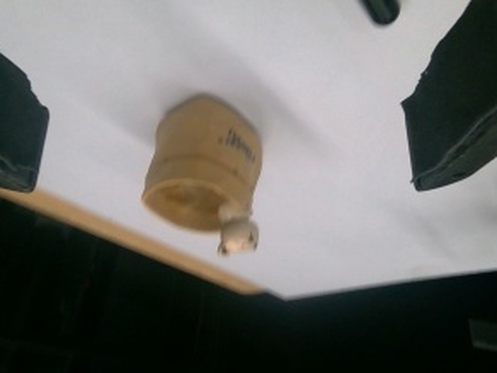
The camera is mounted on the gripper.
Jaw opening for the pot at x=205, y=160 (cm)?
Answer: Approx. 8.0 cm
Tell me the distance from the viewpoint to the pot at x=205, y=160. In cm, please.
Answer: Approx. 24.2 cm
